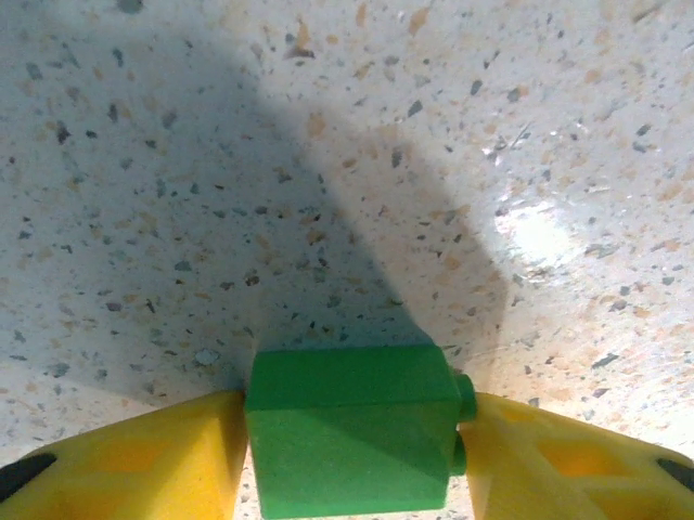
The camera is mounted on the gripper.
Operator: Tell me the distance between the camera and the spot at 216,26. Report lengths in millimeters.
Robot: 61
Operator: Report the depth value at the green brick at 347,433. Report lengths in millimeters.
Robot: 78
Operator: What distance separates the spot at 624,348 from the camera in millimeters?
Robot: 91
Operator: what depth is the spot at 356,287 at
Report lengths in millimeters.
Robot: 81
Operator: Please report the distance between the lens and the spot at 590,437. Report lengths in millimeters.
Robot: 68
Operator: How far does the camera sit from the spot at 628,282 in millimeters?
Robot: 84
